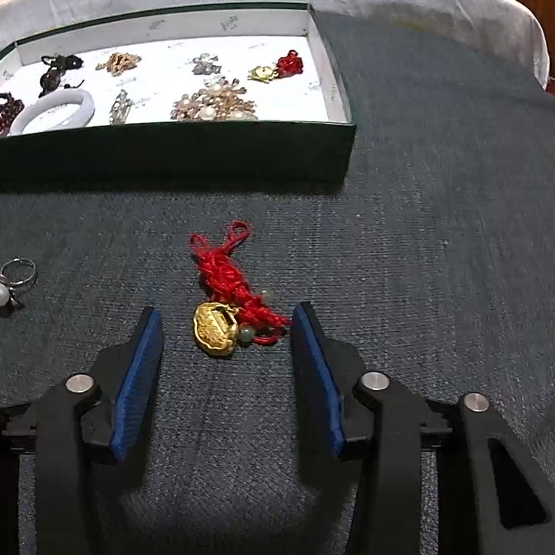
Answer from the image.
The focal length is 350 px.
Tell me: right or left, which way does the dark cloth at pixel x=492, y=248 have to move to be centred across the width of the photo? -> Left
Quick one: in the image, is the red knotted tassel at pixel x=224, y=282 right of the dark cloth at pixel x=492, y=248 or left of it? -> Left
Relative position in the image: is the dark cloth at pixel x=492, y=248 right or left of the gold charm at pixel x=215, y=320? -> Right
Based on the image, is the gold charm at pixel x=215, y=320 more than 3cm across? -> No
